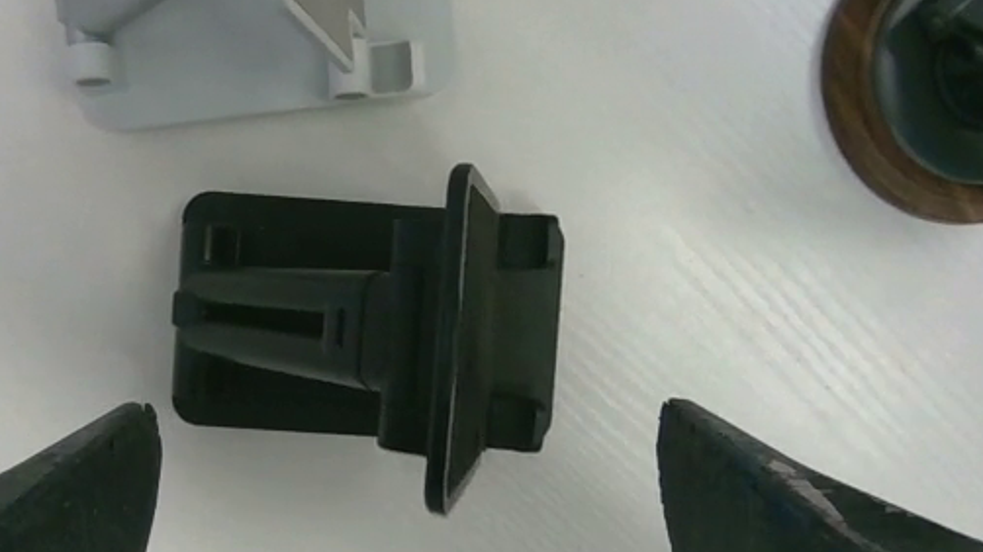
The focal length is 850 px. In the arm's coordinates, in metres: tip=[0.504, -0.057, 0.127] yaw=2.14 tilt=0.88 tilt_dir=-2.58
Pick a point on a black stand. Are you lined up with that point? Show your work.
Black stand: pixel (367, 314)
Going straight down, the gripper lands at: (407, 408)
Offset right in the picture ≈ -0.008 m
Offset up in the picture ≈ 0.019 m
Picture right, in the arm's axes = (cos(yaw), sin(yaw)) = (cos(2.14), sin(2.14)) = (-0.539, 0.842)
Picture up, in the arm's axes = (-sin(yaw), cos(yaw)) = (-0.842, -0.539)
Move = offset right * picture right + offset up * picture up = -0.008 * (-0.539, 0.842) + 0.019 * (-0.842, -0.539) = (-0.012, -0.017) m
New position = tip + move = (0.504, -0.057) + (-0.012, -0.017) = (0.492, -0.074) m
Length of the move = sqrt((-0.012)^2 + (-0.017)^2) = 0.021 m
Lined up (within 0.02 m)? 0.021 >= 0.02, so no
